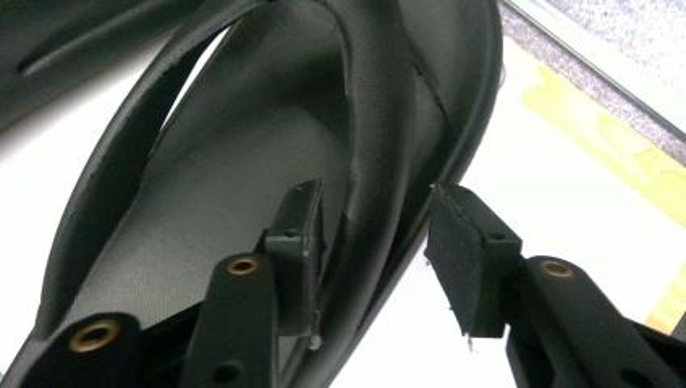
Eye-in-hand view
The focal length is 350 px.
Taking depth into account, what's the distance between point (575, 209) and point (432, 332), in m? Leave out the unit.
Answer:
0.177
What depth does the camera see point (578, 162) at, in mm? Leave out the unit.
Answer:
336
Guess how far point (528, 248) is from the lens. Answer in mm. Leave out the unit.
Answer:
320
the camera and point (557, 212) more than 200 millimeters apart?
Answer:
yes
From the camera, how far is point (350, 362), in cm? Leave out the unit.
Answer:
30.1
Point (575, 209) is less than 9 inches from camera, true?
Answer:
no
